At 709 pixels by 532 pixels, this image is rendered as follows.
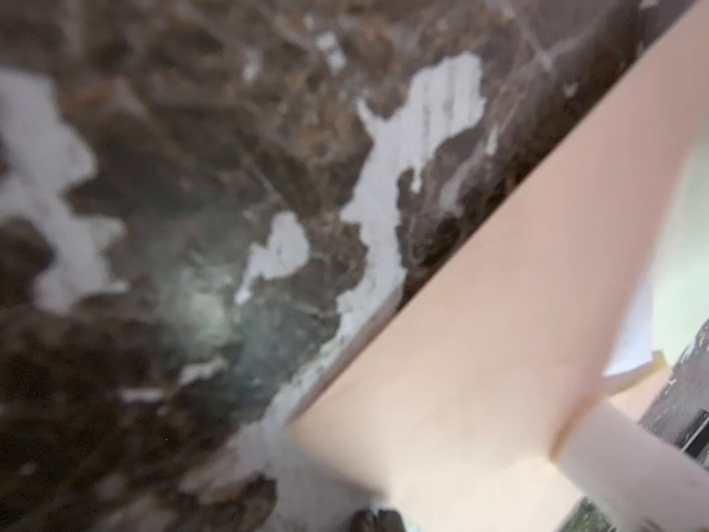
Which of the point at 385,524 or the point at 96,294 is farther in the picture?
the point at 385,524

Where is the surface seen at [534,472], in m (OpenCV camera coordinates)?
(0.054, 0.058, 0.131)

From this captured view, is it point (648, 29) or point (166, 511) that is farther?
point (648, 29)

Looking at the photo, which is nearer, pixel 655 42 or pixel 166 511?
pixel 166 511

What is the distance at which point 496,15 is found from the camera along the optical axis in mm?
64

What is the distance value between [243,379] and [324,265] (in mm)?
18

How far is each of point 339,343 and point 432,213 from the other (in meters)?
0.02

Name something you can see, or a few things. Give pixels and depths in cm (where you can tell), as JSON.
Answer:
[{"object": "letter", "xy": [633, 343]}, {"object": "pale pink stick", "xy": [646, 488], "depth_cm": 10.5}]

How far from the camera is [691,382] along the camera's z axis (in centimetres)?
28.8

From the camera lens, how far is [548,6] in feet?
0.23

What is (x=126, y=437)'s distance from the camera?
0.05 metres

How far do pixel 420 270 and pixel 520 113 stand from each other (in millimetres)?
30

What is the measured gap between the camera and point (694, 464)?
0.11m

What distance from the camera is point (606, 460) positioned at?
0.11 m

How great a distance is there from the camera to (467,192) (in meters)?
0.07

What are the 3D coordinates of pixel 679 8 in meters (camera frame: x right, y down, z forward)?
(0.069, -0.051, 0.094)

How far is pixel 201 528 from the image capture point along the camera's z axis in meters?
0.07

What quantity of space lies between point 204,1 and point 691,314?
190 mm
